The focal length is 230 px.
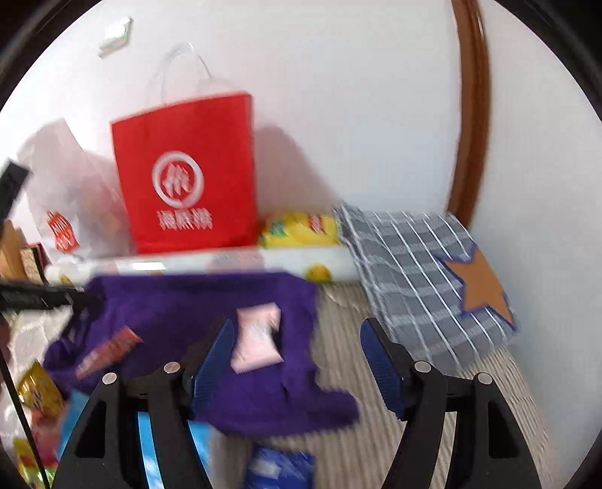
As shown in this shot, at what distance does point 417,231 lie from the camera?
0.384 m

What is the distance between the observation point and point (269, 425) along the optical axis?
151 mm

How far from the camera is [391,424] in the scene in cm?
17.4

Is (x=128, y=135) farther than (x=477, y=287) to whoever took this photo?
No

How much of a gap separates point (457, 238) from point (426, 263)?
104mm

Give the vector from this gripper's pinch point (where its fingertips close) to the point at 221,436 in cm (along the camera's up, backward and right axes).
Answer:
(-10.8, -1.4, -6.4)

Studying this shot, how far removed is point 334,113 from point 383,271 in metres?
0.308

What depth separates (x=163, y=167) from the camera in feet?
0.925

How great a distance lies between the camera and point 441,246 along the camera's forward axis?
14.12 inches

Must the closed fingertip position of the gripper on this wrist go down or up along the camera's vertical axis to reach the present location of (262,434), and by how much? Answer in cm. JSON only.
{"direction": "down", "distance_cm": 11.2}

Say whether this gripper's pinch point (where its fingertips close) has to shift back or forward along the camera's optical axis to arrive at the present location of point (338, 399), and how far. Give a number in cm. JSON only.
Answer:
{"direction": "forward", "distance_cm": 5.5}

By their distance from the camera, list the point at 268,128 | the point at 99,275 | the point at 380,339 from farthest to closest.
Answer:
the point at 268,128
the point at 99,275
the point at 380,339

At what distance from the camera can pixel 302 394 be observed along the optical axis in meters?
0.174

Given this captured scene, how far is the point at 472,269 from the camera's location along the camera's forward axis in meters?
0.314

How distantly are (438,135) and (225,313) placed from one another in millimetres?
547

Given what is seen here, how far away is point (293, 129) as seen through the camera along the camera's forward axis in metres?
0.383

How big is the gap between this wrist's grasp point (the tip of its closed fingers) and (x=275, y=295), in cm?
17.1

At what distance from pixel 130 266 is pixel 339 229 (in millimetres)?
369

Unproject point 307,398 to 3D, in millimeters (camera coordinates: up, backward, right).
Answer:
(-115, -171, 9)

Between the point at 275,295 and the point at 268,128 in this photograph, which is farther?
the point at 268,128

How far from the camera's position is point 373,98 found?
1.154ft

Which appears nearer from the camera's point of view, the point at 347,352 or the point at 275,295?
the point at 347,352

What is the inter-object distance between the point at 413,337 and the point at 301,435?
15.5 cm

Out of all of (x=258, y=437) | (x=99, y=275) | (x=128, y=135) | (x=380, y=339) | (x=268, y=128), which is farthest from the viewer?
(x=268, y=128)

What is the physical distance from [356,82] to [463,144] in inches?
11.08

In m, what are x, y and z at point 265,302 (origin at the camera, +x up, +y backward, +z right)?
(-0.053, -0.296, -0.041)

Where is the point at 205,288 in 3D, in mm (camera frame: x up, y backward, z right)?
(-39, -312, -130)
